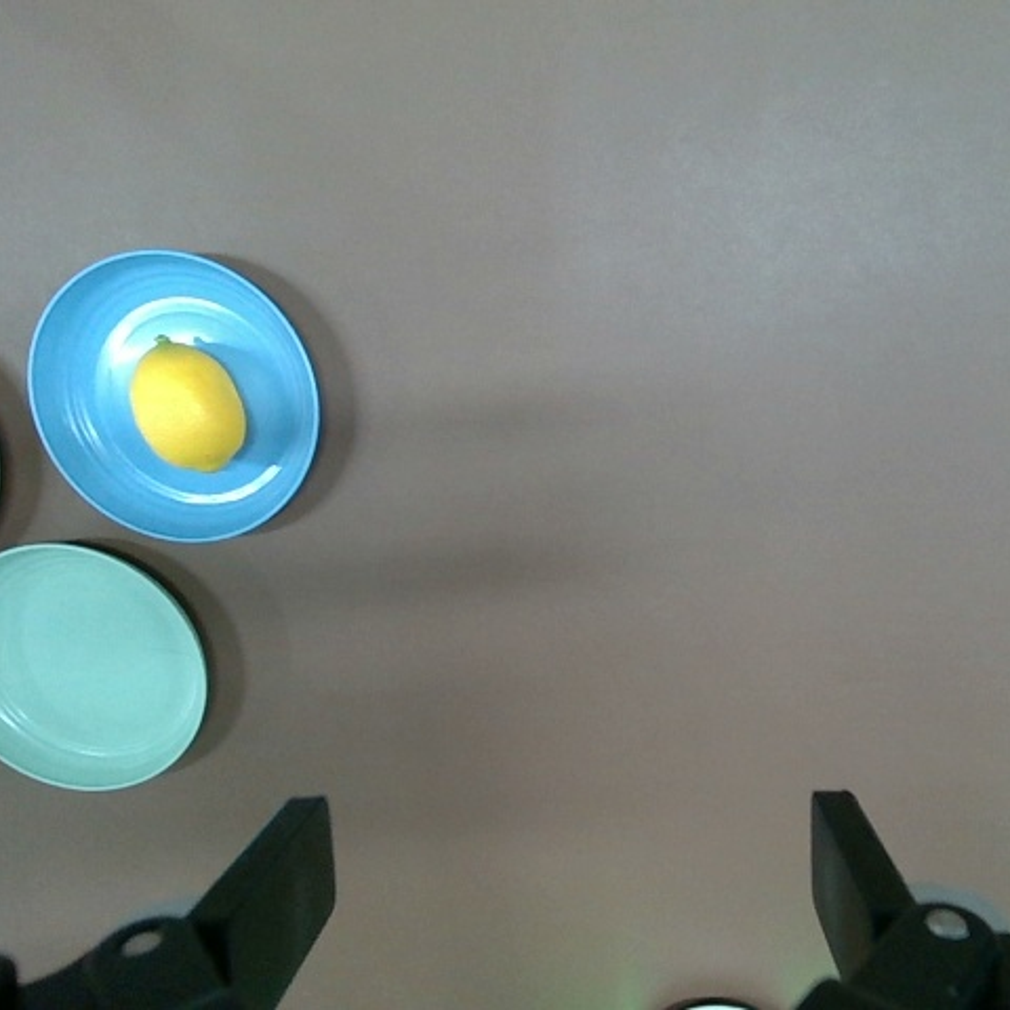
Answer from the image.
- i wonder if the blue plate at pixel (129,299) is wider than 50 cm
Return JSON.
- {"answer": false}
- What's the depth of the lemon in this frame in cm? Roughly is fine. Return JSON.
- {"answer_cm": 51}
